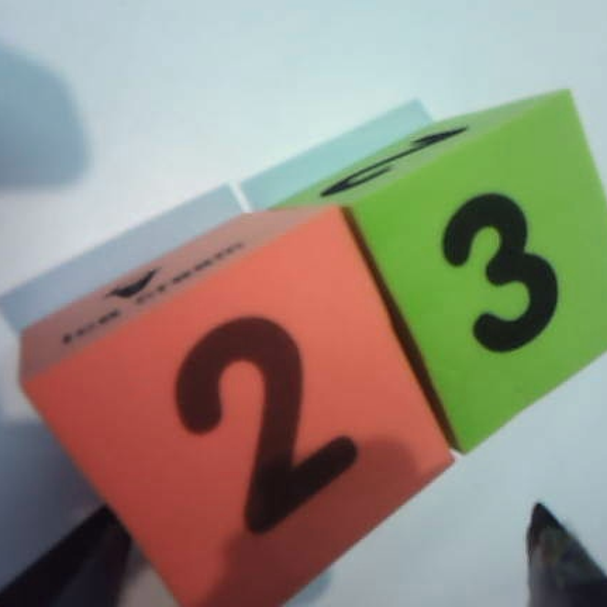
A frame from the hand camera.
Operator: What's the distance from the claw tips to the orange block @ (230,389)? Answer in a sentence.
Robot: The orange block @ (230,389) sits 2.5 cm from the gripper's fingertips.
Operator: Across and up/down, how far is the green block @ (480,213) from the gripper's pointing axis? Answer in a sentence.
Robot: Aligning the claw with the green block @ (480,213) in the end effector's frame takes 2.5 cm to the right and 3.4 cm up.
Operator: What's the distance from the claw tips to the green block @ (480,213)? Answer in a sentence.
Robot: The green block @ (480,213) sits 5.6 cm from the gripper's fingertips.
